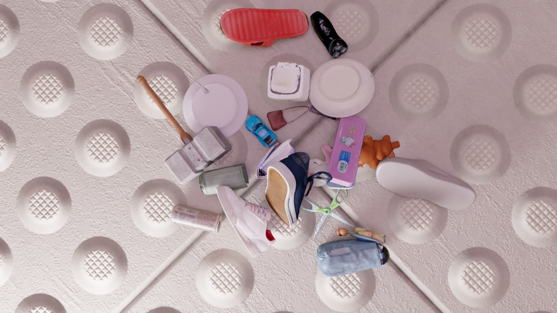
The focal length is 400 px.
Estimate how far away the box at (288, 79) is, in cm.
108.2
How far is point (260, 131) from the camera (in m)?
1.11
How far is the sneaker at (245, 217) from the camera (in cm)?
106.5
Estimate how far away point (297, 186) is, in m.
0.96
